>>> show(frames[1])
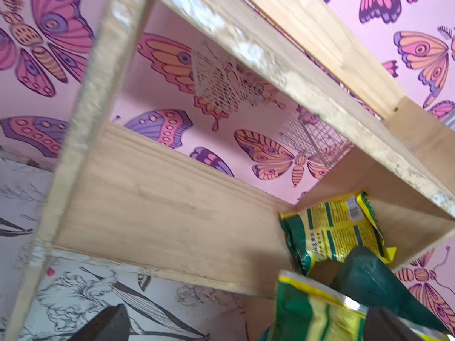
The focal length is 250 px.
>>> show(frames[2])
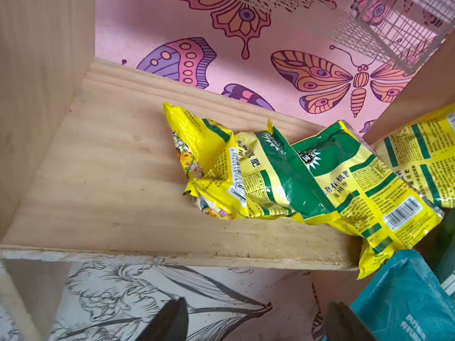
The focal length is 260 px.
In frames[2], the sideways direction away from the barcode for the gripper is left.
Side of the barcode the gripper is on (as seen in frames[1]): left
